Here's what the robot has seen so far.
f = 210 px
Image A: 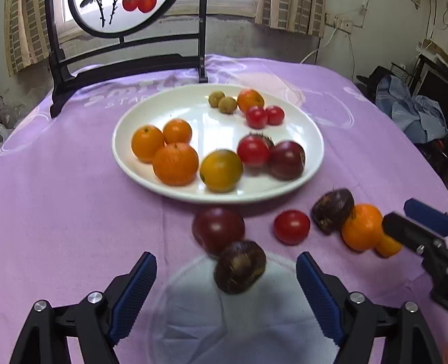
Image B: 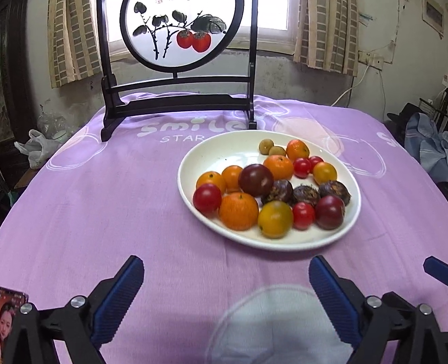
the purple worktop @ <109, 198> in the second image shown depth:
281mm
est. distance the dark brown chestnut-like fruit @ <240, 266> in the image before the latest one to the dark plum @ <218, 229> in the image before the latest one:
32mm
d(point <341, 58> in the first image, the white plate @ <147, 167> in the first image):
1281mm
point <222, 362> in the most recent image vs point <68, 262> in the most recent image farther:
point <68, 262> in the most recent image
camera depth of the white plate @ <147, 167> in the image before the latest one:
218mm
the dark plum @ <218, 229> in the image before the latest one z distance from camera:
147mm
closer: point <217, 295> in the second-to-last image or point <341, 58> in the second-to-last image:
point <217, 295> in the second-to-last image
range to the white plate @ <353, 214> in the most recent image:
216mm
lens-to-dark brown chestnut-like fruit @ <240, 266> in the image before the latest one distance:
127mm
